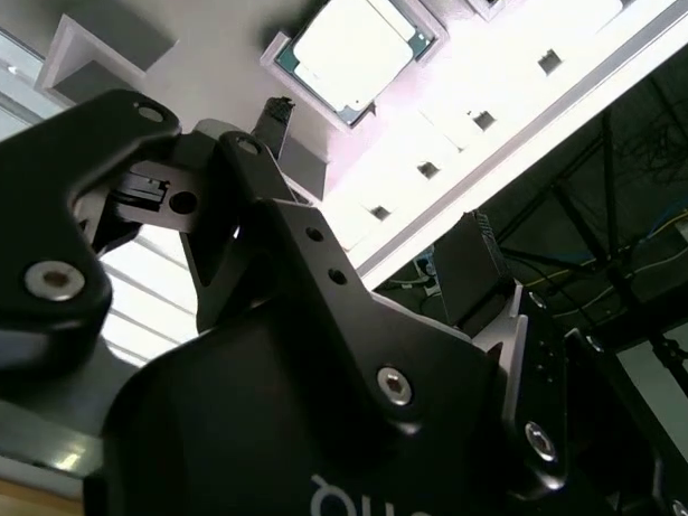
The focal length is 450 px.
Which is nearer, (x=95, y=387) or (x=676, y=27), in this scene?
(x=95, y=387)

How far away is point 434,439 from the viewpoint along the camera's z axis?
0.074 meters

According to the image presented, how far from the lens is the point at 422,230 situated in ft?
0.926

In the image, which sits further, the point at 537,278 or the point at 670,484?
the point at 537,278

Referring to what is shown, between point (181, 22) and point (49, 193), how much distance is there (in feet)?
0.538

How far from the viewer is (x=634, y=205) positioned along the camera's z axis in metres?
1.226

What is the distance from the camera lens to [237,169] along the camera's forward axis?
0.103 m

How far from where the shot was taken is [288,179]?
210 millimetres

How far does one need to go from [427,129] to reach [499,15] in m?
0.062

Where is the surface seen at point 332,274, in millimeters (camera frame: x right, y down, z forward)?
(-2, 3, 86)

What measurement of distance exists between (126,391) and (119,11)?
19.3cm

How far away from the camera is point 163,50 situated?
0.198 m

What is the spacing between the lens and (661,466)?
0.304 ft

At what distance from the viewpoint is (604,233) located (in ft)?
4.099

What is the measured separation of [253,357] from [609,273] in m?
1.073

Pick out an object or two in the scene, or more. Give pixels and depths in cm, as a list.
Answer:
- cpu (351, 44): 19.2 cm

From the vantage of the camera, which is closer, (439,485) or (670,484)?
(439,485)

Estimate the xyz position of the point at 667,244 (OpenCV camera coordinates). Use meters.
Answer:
(0.967, -0.040, 1.315)
